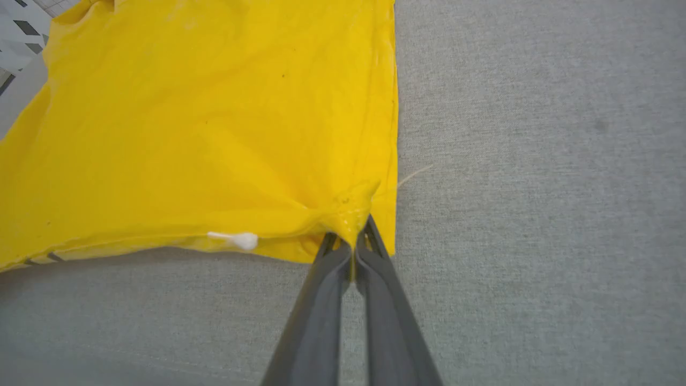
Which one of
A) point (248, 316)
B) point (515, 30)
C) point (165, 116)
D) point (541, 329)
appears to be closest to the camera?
point (541, 329)

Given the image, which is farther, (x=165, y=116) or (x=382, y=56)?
(x=165, y=116)

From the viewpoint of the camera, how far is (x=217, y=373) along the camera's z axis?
14.9 centimetres

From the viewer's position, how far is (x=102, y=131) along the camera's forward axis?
22.1 cm

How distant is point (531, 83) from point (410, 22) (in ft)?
0.314

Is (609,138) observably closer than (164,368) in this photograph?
Yes

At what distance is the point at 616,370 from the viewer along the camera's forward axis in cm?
10.7

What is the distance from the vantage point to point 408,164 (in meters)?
0.153

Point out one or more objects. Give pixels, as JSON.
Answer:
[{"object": "white tag", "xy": [236, 239]}]

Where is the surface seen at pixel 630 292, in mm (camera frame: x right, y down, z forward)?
(129, 45, 114)

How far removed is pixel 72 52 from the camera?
0.268m

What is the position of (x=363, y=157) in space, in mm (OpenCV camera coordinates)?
(12, -20, 157)

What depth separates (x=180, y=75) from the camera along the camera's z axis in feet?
0.721

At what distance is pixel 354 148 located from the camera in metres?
0.160

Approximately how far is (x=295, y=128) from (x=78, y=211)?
0.605 ft

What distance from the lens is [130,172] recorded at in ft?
0.656

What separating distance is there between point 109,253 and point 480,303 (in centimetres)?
23.8

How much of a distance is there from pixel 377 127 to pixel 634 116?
13.9cm
